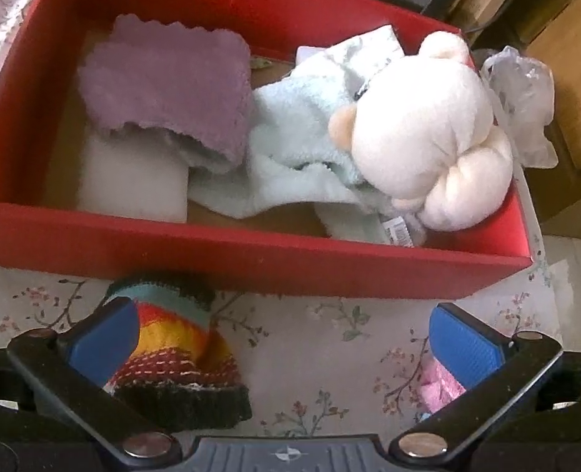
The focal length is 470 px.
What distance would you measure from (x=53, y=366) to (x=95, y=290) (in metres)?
0.150

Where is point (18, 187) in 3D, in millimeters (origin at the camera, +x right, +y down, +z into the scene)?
(-137, -22, 207)

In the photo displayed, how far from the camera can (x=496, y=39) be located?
2.560ft

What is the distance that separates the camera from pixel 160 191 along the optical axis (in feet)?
0.755

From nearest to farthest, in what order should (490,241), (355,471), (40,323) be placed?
(355,471)
(40,323)
(490,241)

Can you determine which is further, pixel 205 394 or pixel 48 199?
pixel 48 199

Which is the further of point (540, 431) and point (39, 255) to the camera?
point (39, 255)

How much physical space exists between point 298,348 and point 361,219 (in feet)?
0.267

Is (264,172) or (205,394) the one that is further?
(264,172)

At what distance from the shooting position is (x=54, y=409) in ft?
0.231

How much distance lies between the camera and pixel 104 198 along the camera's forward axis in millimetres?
218

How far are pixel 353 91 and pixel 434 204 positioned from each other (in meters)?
0.088

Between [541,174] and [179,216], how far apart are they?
2.333 ft

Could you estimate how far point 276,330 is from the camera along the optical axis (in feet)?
0.813

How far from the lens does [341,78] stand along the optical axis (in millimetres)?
279

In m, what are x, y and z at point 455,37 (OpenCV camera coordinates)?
(0.086, -0.101, 0.215)

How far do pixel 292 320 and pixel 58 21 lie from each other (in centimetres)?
21.9

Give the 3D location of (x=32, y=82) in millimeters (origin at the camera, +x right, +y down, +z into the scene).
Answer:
(-133, -76, 204)

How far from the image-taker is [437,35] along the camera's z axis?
21.7 centimetres

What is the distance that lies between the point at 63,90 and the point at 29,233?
0.123 m

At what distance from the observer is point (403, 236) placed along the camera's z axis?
0.266 metres

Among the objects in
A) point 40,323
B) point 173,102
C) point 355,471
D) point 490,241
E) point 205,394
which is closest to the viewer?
point 355,471

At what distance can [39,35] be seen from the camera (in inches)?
8.02
